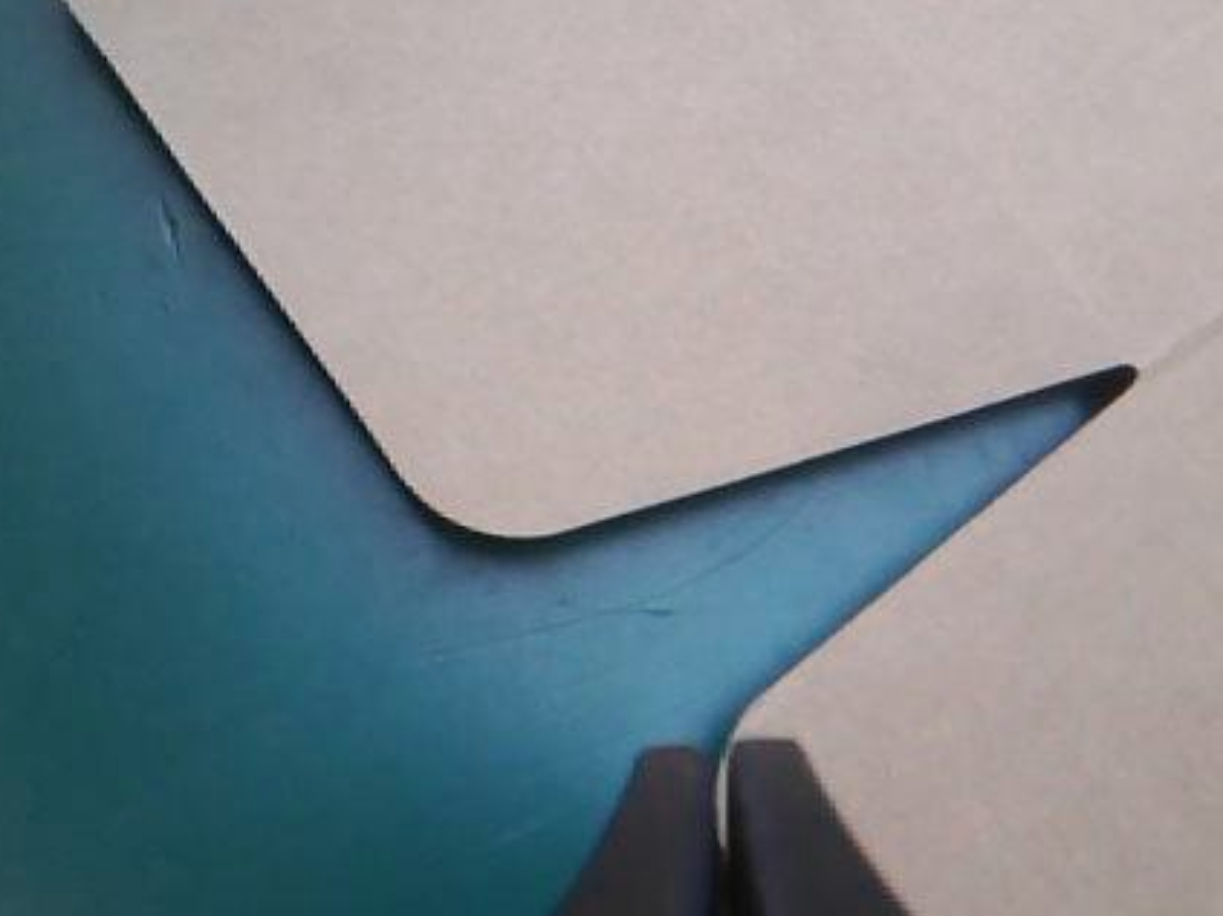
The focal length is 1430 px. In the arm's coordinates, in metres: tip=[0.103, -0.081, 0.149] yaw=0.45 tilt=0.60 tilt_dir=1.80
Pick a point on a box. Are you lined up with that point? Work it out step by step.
Box: pixel (952, 174)
Spot straight below the gripper: (638, 828)
Error right in the image ≈ 0.050 m
Error up in the image ≈ 0.097 m
Image right, in the arm's axes = (cos(yaw), sin(yaw)) = (cos(0.45), sin(0.45)) = (0.900, 0.435)
Image up, in the arm's axes = (-sin(yaw), cos(yaw)) = (-0.435, 0.900)
Move = error right * image right + error up * image up = 0.050 * (0.900, 0.435) + 0.097 * (-0.435, 0.900) = (0.003, 0.109) m
Goal = tip + move = (0.103, -0.081) + (0.003, 0.109) = (0.106, 0.028) m
Length of the move = sqrt(0.003^2 + 0.109^2) = 0.109 m
Lined up (within 0.02 m)? 0.109 >= 0.02, so no
